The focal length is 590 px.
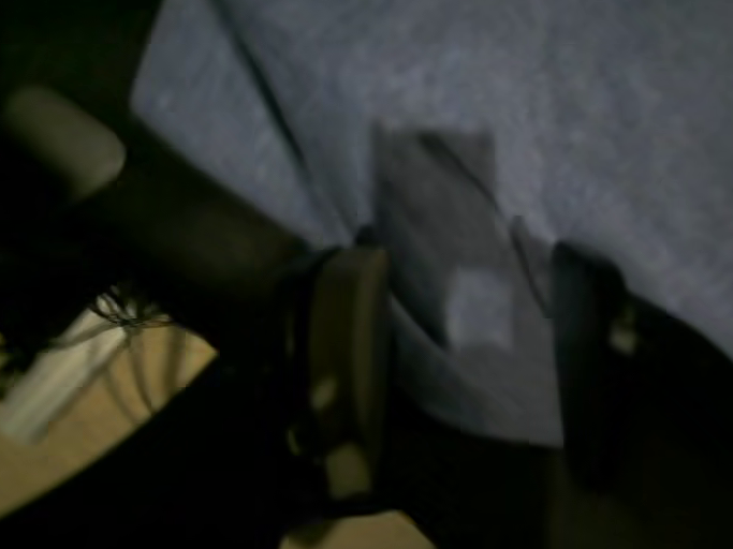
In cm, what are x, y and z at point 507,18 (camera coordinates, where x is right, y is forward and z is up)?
(4.7, 19.3, 8.5)

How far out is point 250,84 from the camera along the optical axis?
19.6 centimetres

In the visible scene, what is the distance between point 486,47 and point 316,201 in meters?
0.076

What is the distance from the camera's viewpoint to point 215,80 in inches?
7.69

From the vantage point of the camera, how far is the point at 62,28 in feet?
0.634

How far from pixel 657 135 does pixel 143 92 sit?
0.561ft

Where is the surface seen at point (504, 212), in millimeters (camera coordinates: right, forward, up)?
(49, 202, 22)

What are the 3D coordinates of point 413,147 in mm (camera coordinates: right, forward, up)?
(17, 198, 42)

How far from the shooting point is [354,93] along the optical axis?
0.195 meters

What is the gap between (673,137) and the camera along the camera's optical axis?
199mm

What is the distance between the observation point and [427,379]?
20.8 cm

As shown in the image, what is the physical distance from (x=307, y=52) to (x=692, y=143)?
13.8 cm

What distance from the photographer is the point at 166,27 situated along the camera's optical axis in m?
0.193

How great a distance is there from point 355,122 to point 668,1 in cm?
11.6

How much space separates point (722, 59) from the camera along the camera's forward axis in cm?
19.5

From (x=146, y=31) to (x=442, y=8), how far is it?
9.1 centimetres

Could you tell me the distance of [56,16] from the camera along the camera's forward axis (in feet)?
0.632

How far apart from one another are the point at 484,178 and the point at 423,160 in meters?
0.022
